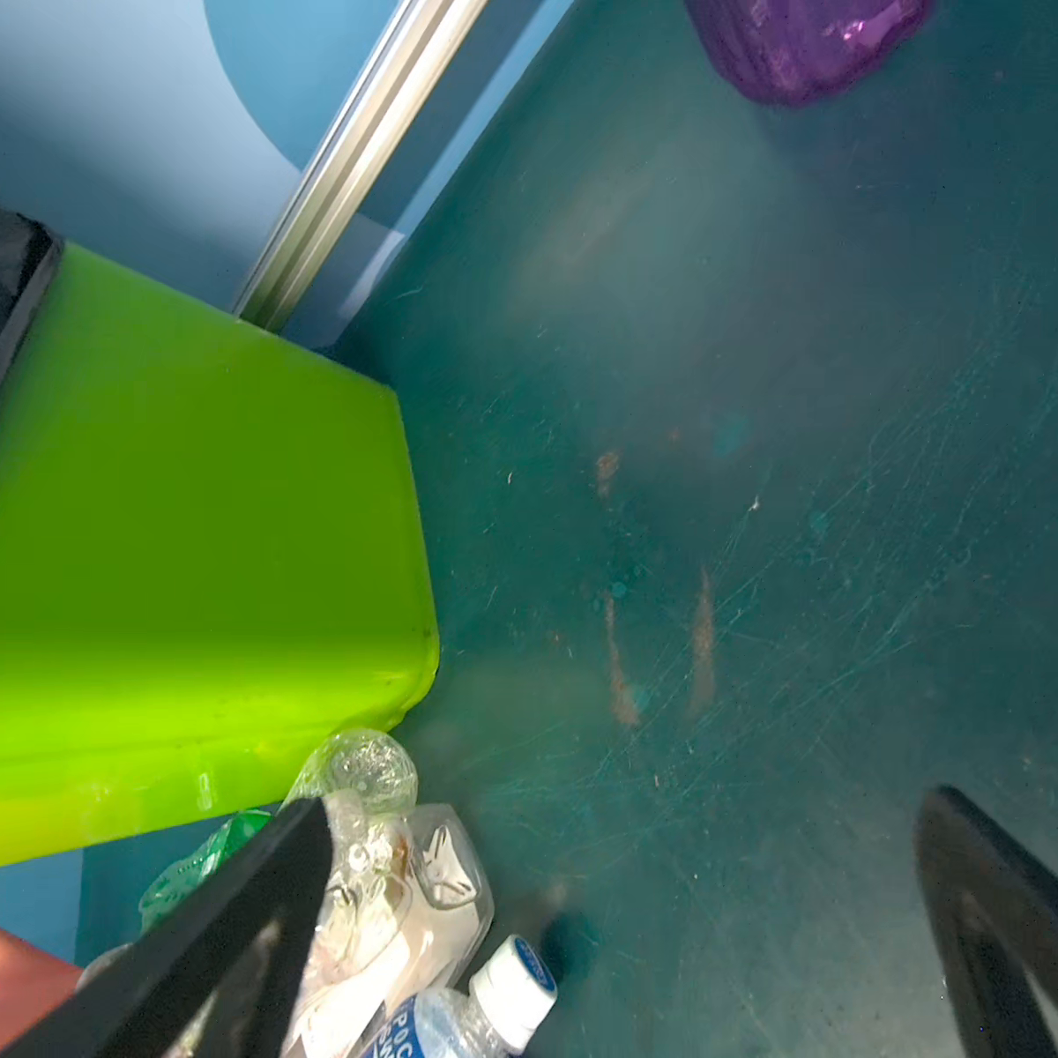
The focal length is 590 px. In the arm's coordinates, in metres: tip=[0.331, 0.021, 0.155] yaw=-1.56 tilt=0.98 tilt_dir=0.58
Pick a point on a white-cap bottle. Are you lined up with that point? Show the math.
White-cap bottle: at (449, 1023)
Where the gripper would land if lowered vertically: (861, 748)
Gap right in the image ≈ -0.159 m
Gap up in the image ≈ -0.099 m
Image right, in the arm's axes = (cos(yaw), sin(yaw)) = (cos(-1.56), sin(-1.56)) = (0.011, -1.000)
Image up, in the arm's axes = (-sin(yaw), cos(yaw)) = (1.000, 0.011)
Move = gap right × image right + gap up × image up = -0.159 × (0.011, -1.000) + (-0.099) × (1.000, 0.011) = (-0.101, 0.158) m
Target = tip + move = (0.331, 0.021) + (-0.101, 0.158) = (0.230, 0.179) m
Length of the move = √((-0.101)² + 0.158²) = 0.188 m
Lined up (within 0.02 m)? 0.188 ≥ 0.02, so no
